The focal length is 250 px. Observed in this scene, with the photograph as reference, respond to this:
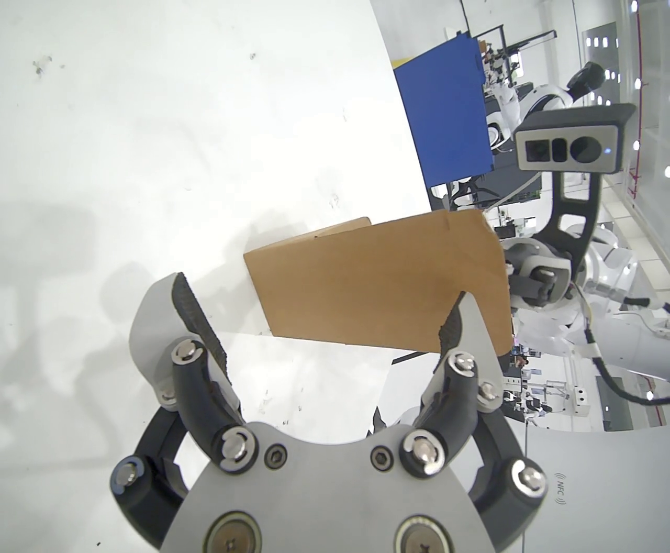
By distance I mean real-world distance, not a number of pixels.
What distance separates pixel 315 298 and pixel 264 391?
10.4 cm

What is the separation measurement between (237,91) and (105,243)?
174 mm

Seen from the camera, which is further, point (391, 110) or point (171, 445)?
point (391, 110)

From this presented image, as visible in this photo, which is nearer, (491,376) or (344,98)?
(491,376)

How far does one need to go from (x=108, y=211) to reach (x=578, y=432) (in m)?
0.648

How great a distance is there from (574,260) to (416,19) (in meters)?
4.898

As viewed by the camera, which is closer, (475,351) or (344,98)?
(475,351)

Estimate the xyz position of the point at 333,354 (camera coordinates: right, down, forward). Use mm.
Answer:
(9, 86, 303)

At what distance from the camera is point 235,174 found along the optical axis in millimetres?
210

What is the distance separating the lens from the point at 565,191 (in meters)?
0.194

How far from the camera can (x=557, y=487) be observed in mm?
294

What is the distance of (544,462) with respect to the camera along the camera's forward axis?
0.323 m

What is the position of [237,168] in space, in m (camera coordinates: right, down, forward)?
(-0.075, -0.098, 0.212)

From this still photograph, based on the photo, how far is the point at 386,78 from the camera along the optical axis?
1.598ft

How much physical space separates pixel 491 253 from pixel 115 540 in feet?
0.857

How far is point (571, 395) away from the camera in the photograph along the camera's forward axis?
15.495 ft

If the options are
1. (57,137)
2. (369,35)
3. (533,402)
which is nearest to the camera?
(57,137)

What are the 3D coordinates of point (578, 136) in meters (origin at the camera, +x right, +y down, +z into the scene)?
(0.156, -0.091, 0.141)

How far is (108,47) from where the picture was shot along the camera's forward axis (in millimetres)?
138

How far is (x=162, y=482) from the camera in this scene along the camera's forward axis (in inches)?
2.58

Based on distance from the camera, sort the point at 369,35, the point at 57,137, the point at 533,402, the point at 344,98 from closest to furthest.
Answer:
1. the point at 57,137
2. the point at 344,98
3. the point at 369,35
4. the point at 533,402

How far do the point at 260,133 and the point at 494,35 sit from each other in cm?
456.1

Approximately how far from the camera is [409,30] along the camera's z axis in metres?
2.937
